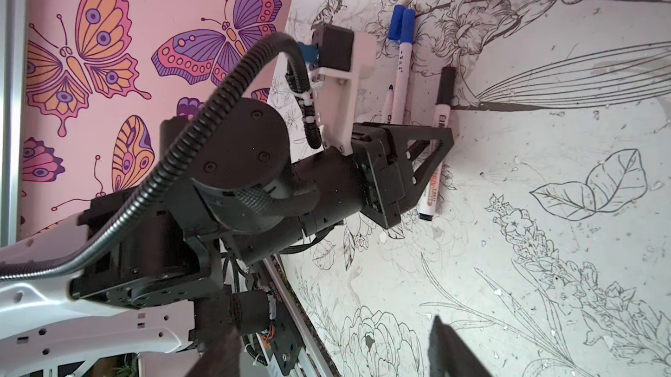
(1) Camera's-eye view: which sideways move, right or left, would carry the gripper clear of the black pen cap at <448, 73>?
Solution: left
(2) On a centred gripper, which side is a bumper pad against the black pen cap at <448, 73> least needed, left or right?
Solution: left
